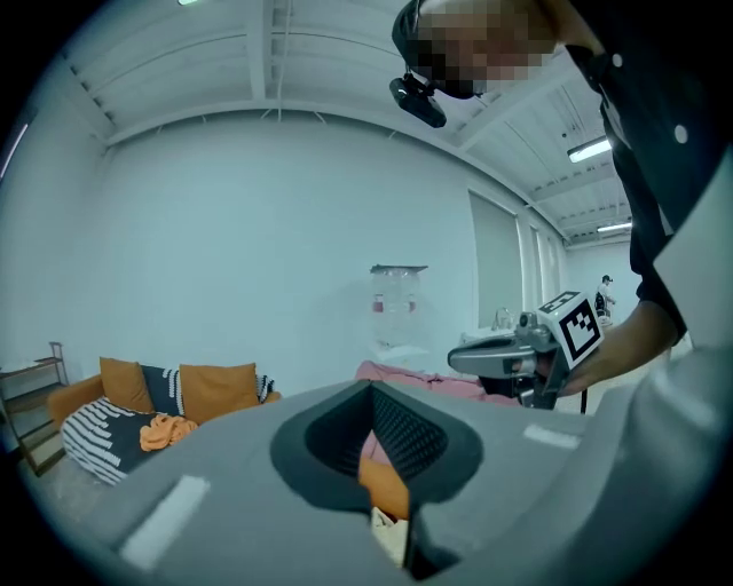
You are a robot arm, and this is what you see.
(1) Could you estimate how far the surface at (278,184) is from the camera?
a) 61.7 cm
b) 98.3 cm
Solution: b
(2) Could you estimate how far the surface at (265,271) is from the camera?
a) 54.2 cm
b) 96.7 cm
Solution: b
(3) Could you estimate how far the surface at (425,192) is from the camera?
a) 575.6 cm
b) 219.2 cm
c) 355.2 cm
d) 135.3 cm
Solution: d
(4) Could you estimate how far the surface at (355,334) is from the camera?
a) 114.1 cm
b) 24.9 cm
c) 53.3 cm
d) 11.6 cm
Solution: a
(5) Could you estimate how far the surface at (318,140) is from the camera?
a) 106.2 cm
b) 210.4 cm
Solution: a
